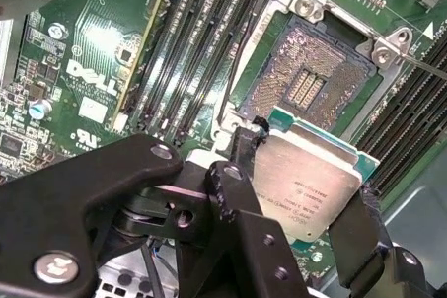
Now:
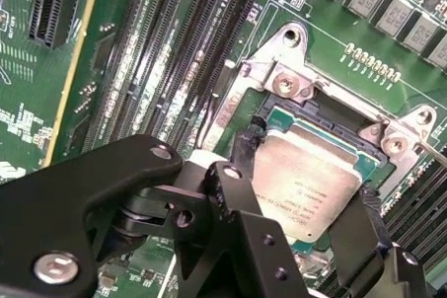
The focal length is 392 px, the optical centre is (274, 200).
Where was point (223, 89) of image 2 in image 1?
[259, 11]
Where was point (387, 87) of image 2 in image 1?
[376, 12]
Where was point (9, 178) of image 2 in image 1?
[91, 82]
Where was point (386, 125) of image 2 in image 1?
[375, 41]
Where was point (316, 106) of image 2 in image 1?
[324, 26]
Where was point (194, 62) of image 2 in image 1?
out of view
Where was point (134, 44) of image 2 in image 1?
out of view
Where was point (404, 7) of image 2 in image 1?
out of view
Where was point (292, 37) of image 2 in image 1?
out of view
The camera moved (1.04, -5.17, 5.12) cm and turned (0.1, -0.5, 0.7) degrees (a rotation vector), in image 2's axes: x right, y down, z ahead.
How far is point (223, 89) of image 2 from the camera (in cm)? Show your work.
Same point in image 1: (259, 11)
Lens distortion: small
Without the rotation = (259, 11) rotated by (-0.1, 0.5, -0.7) degrees = (260, 12)
Shift in y = 12 - 89 = -77 px
Pixels from centre = 12 - 200 = -188 px
Depth = (focal length × move down - pixels from centre × move ahead) / shift = (392 × (-5.17) - (-188) × 5.12) / (-77) = (-2026.64 - (-962.56)) / (-77) = -1064.08 / (-77) = 13.8 cm
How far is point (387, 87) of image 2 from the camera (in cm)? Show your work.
Same point in image 1: (376, 12)
Lens distortion: small
Without the rotation = (376, 12) rotated by (-0.1, 0.5, -0.7) degrees = (377, 11)
Shift in y = 11 - 87 = -76 px
Pixels from centre = 11 - 200 = -189 px
Depth = (focal length × move down - pixels from centre × move ahead) / shift = (392 × (-5.17) - (-189) × 5.12) / (-76) = (-2026.64 - (-967.68)) / (-76) = -1058.96 / (-76) = 13.9 cm
